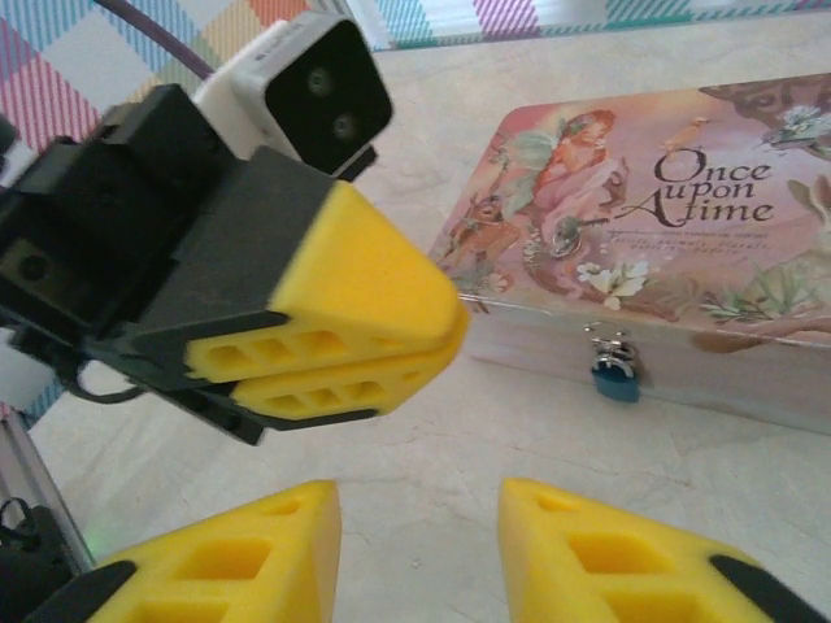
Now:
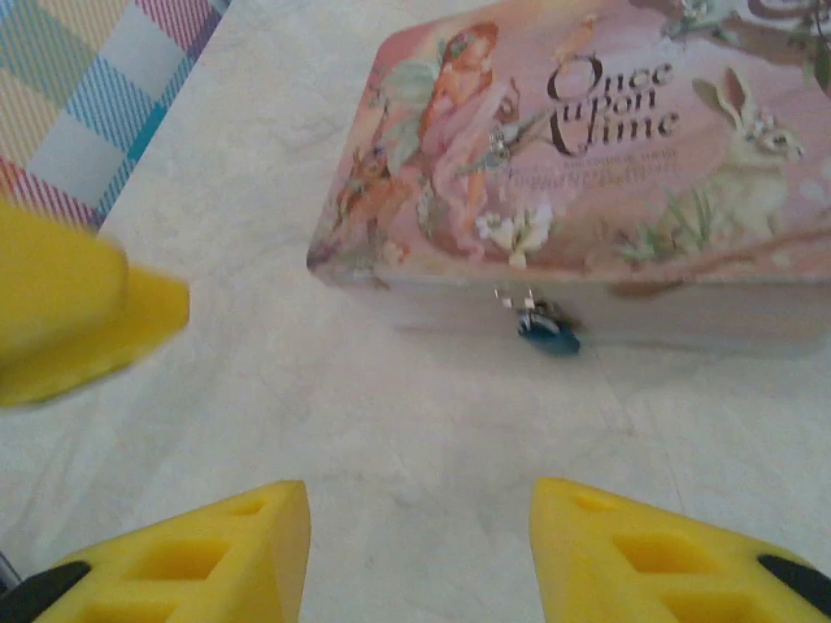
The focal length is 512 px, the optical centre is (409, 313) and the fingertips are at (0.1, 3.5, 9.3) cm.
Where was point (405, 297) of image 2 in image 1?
[498, 324]
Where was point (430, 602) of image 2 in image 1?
[469, 609]
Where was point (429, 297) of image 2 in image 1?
[520, 327]
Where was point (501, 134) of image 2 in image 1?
[608, 201]
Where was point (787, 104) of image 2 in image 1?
out of view
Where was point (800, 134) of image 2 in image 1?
out of view
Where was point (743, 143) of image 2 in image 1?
[829, 236]
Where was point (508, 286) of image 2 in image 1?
[599, 323]
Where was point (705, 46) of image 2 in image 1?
[802, 154]
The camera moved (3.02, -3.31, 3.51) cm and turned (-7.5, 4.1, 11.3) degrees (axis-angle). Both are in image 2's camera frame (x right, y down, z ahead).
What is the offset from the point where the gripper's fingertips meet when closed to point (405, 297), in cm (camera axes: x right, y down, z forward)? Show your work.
Same point in image 1: (498, 324)
Lens distortion: small
Without the rotation = (498, 324) rotated by (7.5, -4.1, -11.3) degrees = (455, 243)
Shift in y = 243 − 297 = -54 px
Pixels from centre = 243 − 313 = -70 px
Depth = (focal length × move down − pixels from centre × move ahead) / shift = (512 × (-3.31) − (-70) × 3.51) / (-54) = (-1694.72 − (-245.7)) / (-54) = -1449.02 / (-54) = 26.8 cm
Right of the camera = (x − centre x) × depth / focal length = (405 − 409) × 26.8 / 512 = -0.2 cm
Down from the camera = (y − centre y) × depth / focal length = (297 − 313) × 26.8 / 512 = -0.8 cm
From the fingertips = (right, down, depth) − fingertips = (-0.2, -0.8, 26.8) − (0.1, 3.5, 9.3) = (-0.3, -4.3, 17.5) cm
Between the fingers? no
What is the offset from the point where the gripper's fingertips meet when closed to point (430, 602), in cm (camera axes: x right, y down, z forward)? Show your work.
Same point in image 1: (469, 609)
Lens distortion: small
Without the rotation = (469, 609) rotated by (7.5, -4.1, -11.3) degrees = (476, 511)
Shift in y = 511 − 602 = -91 px
Pixels from centre = 511 − 313 = 198 px
Depth = (focal length × move down − pixels from centre × move ahead) / shift = (512 × (-3.31) − 198 × 3.51) / (-91) = (-1694.72 − 694.98) / (-91) = -2389.7 / (-91) = 26.3 cm
Right of the camera ≈ 1.1 cm
Down from the camera ≈ 15.1 cm
From the fingertips = (right, down, depth) − fingertips = (1.1, 15.1, 26.3) − (0.1, 3.5, 9.3) = (1.0, 11.6, 17.0) cm
Between the fingers? no
